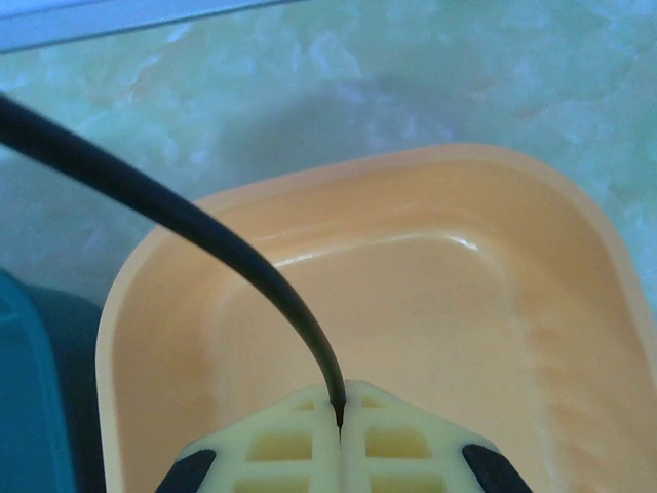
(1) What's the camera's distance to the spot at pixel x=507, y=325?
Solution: 17.0 cm
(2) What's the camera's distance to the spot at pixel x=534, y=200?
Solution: 12.5 cm
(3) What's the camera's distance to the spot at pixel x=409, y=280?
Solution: 17.9 cm
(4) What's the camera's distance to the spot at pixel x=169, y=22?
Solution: 21.8 cm
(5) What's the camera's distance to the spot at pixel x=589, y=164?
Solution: 18.7 cm
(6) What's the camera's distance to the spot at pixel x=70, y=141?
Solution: 4.0 cm
